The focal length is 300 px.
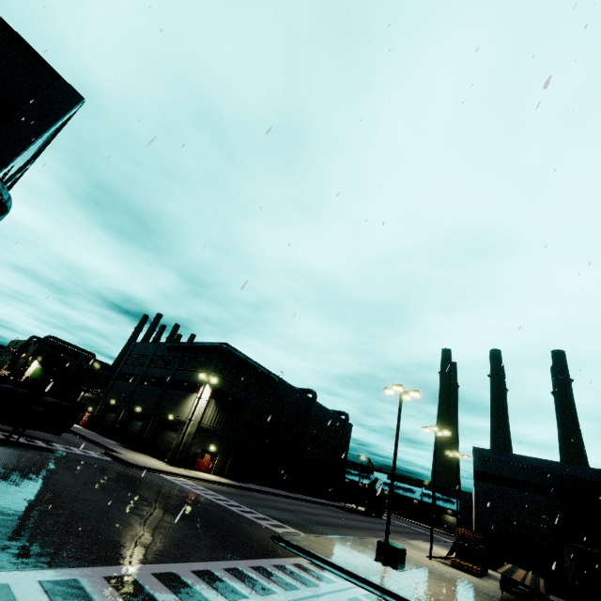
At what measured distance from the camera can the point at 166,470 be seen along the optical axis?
27.5 meters

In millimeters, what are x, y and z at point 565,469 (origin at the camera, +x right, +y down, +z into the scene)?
(26567, 16881, 30094)

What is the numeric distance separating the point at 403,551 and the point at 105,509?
15933 mm

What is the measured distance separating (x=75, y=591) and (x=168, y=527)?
709cm

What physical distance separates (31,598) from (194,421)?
102 feet

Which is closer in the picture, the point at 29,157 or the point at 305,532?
the point at 29,157

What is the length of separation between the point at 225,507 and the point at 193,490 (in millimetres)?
4246

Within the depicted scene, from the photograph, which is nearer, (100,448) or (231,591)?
(231,591)

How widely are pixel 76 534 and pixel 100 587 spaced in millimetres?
3332

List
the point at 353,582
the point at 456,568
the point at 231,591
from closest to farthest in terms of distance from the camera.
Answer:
the point at 231,591 → the point at 353,582 → the point at 456,568

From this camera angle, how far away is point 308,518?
90.4ft

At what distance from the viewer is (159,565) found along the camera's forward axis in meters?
8.91

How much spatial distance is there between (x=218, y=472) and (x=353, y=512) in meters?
27.8

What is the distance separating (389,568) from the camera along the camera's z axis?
53.8ft

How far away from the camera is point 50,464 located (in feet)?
57.1

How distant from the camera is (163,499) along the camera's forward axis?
17562mm

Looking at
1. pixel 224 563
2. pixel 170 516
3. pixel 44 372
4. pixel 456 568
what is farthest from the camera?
pixel 44 372

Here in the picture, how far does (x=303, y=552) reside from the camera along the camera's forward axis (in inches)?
584

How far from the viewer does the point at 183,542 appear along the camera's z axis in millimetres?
11500

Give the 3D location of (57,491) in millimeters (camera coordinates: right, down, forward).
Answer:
(-10401, 8188, 12875)

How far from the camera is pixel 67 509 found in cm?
1114

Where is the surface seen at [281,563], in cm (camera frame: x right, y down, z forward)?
(-80, 1099, 1254)
